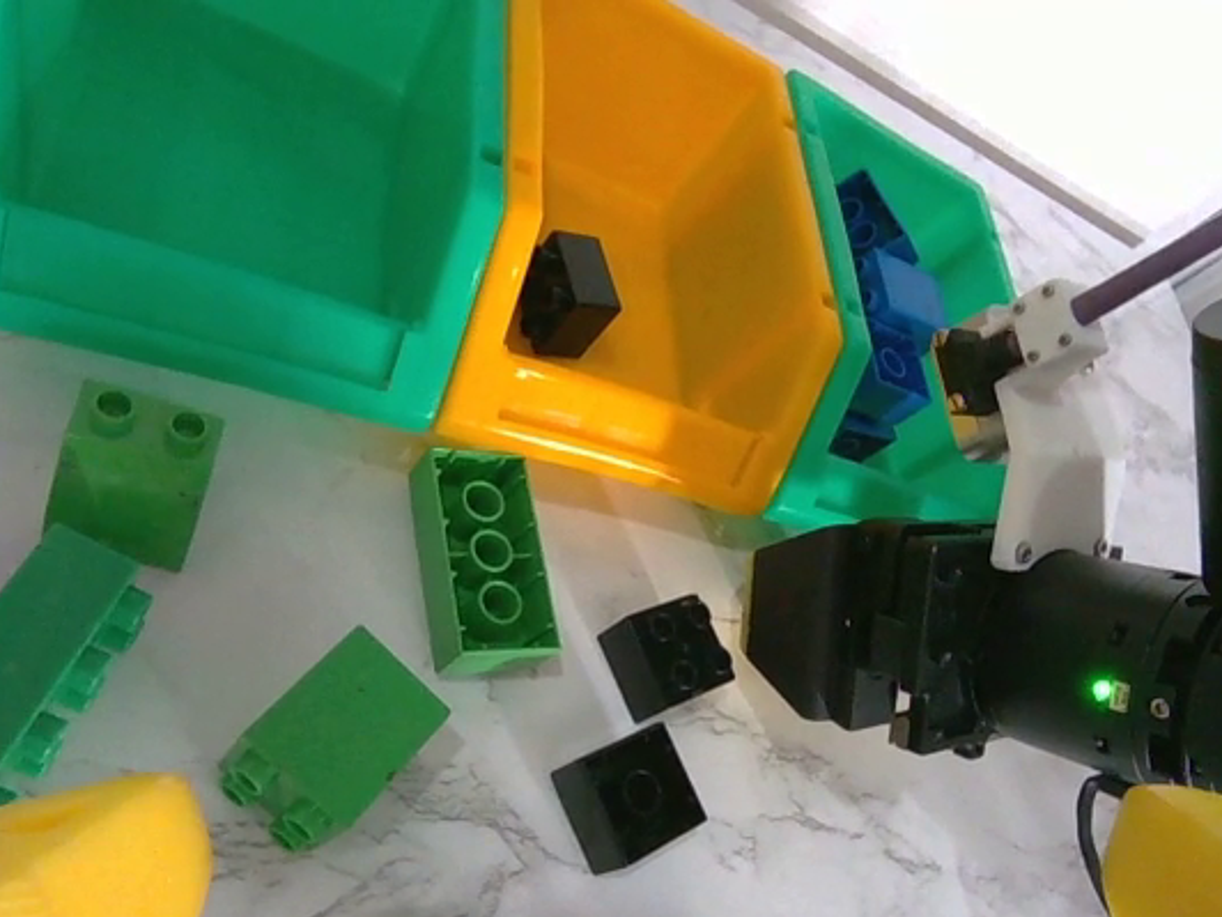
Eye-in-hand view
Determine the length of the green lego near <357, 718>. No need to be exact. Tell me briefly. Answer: 46 mm end to end.
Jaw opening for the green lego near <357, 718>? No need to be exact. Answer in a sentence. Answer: I'd put it at 31 mm.
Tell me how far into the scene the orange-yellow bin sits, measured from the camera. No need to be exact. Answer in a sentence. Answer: It's 367 mm away.
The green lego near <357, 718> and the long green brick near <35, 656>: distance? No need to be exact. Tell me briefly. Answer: Just about 66 mm.
